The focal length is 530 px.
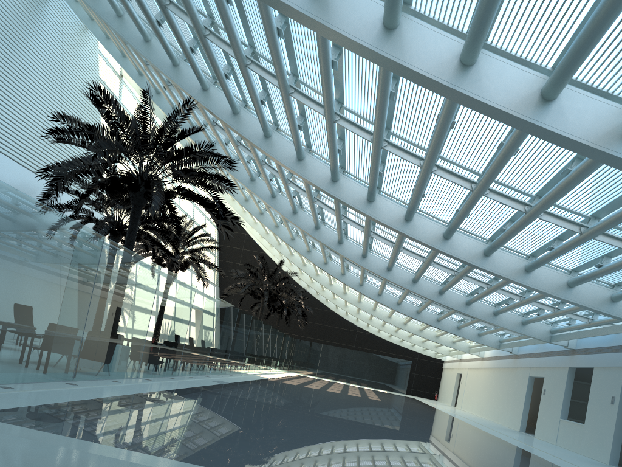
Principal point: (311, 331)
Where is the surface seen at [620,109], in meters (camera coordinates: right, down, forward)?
(3.32, -2.38, 5.68)

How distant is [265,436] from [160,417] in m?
1.54

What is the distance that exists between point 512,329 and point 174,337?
1091 cm

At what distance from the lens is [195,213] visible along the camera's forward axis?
1488 inches

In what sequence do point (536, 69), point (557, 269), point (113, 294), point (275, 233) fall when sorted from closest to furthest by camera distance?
point (536, 69) → point (113, 294) → point (557, 269) → point (275, 233)

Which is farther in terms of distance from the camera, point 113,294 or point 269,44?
point 113,294

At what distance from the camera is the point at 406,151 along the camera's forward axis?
29.8 feet

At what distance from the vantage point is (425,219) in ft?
39.2

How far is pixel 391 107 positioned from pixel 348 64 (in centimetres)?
97

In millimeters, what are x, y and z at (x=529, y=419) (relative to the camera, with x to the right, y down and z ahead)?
(13565, 5390, 32805)

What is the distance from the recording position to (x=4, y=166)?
16.7 meters

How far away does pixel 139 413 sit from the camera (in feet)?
24.9

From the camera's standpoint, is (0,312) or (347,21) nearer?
(347,21)

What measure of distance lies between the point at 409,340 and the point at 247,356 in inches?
591

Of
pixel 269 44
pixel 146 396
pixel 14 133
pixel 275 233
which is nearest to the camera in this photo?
pixel 269 44

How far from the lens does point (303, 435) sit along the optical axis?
8.68 metres

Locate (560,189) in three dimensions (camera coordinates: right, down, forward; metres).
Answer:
(3.53, -2.02, 7.49)

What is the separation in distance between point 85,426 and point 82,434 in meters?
0.45

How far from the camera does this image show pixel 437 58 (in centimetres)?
587

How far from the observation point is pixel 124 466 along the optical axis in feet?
14.6

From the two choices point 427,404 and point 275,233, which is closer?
point 275,233

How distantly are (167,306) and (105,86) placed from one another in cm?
1617

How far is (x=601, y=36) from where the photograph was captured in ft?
15.2
